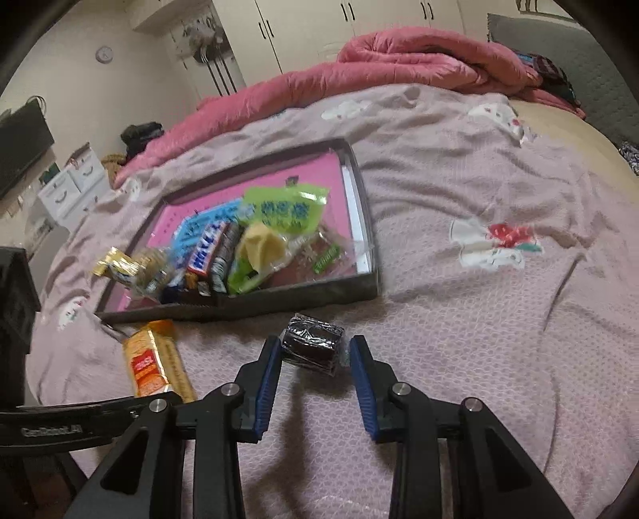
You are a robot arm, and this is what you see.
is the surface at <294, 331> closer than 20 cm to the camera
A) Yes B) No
A
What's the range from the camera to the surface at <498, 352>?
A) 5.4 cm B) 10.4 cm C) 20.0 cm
B
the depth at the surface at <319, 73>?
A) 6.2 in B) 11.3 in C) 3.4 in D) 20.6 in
D
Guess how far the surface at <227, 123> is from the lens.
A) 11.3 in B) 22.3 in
B
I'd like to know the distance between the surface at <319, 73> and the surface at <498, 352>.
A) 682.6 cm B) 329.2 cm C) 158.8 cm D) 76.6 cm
D
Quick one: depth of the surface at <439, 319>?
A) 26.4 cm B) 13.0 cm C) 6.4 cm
B
